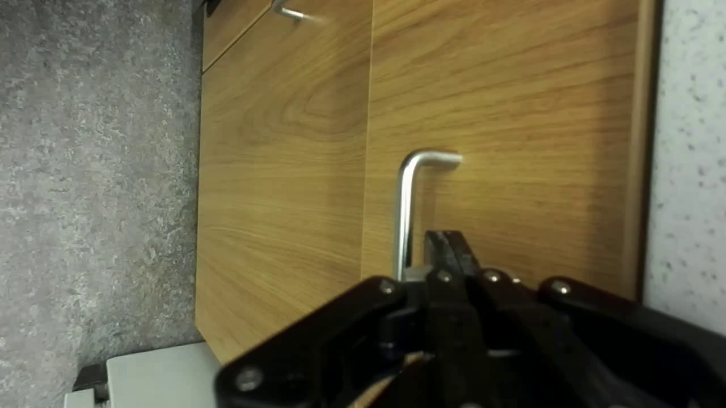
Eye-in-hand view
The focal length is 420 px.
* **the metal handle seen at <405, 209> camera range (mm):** 181
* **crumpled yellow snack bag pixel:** Not in view.
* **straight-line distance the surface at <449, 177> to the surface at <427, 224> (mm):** 27
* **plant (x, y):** Not found.
